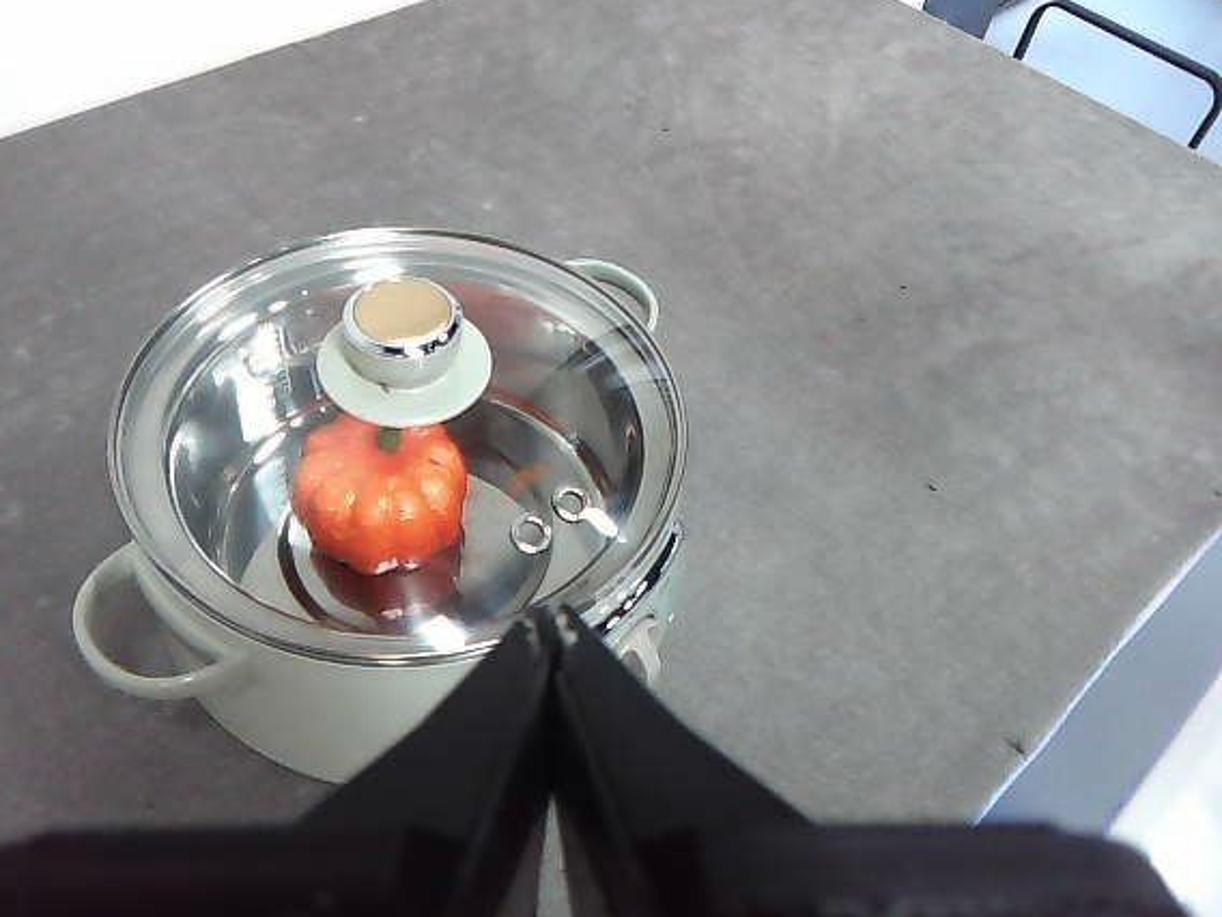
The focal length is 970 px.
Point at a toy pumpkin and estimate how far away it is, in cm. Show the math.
Location: (384, 498)
Endpoints: (294, 489), (463, 506)
Size in pixels = √((463 - 294)² + (506 - 489)²) = 170 px
True size ≈ 7.7 cm
Distance from the camera = focal length × true size / size in pixels = 970 × 7.7 / 170 = 43.9 cm
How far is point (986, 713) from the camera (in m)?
0.50
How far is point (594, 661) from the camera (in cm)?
11.2
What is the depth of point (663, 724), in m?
0.10
